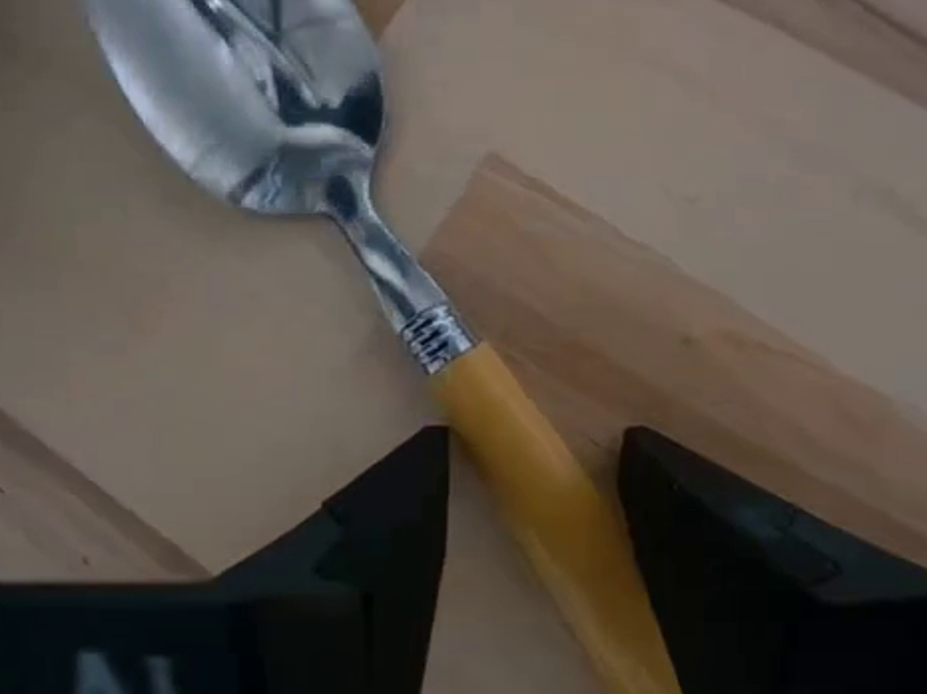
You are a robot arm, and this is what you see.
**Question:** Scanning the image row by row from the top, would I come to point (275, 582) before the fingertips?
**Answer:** no

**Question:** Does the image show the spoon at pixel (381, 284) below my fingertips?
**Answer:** no

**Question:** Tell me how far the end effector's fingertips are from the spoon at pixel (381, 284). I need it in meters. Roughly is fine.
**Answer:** 0.04

